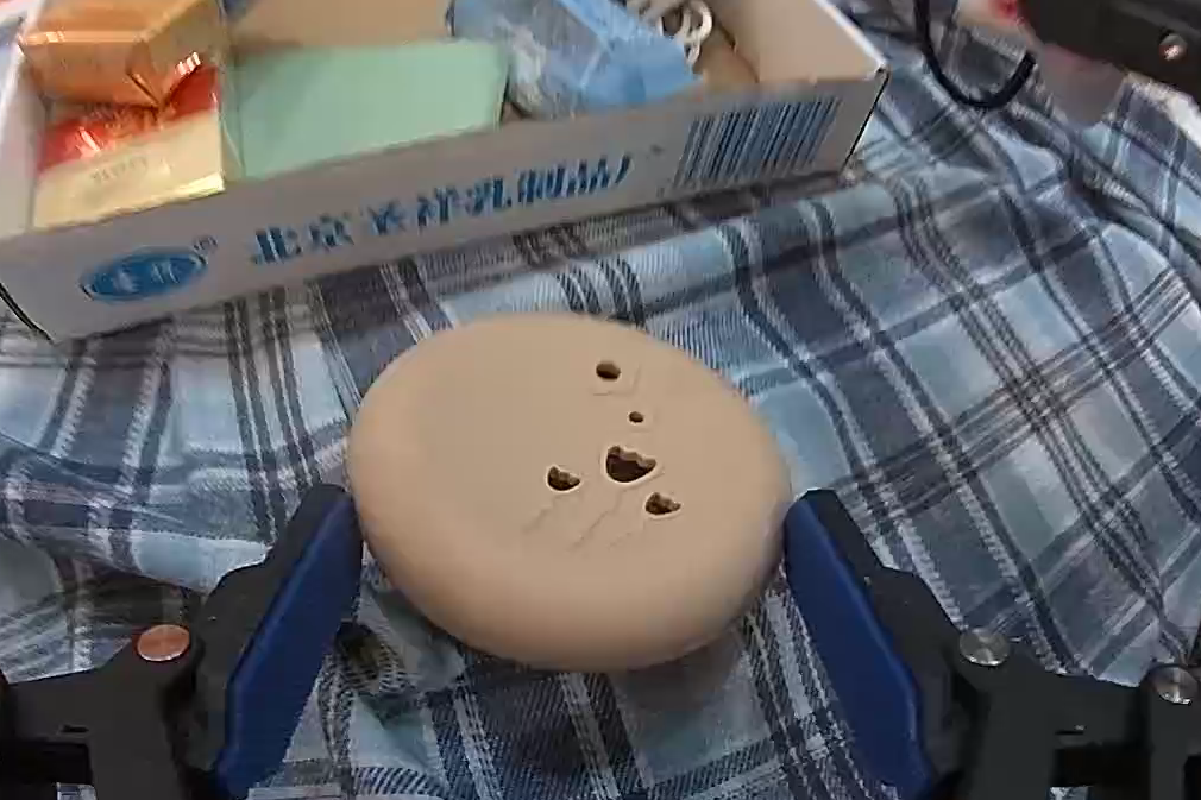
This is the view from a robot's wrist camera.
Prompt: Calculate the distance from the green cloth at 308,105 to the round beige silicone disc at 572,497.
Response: It's about 14.8 cm.

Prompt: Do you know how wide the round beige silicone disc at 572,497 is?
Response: About 7.0 cm across.

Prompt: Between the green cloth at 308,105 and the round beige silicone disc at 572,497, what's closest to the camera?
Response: The round beige silicone disc is nearer.

